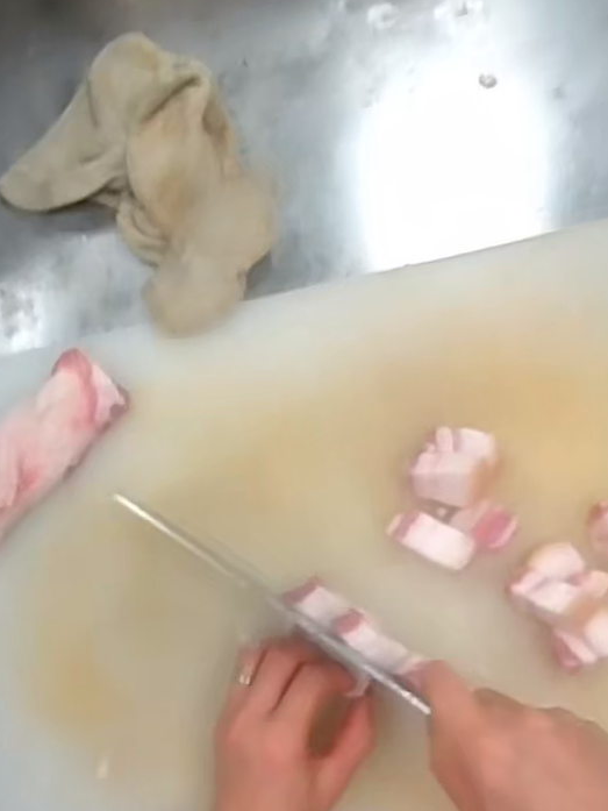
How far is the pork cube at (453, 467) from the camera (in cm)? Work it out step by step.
Edges: (411, 467), (495, 467)
Real size ≈ 4.9 cm
Apparent size = 495 - 411 = 84 px
Focal length ≈ 760 px
Distance from the camera = focal length × real size / apparent size = 760 × 4.9 / 84 = 44.3 cm
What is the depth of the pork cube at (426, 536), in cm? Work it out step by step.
Edges: (393, 519), (471, 560)
Real size ≈ 5.1 cm
Apparent size = √((471 - 393)² + (560 - 519)²) = 88 px
Distance from the camera = focal length × real size / apparent size = 760 × 5.1 / 88 = 44.0 cm
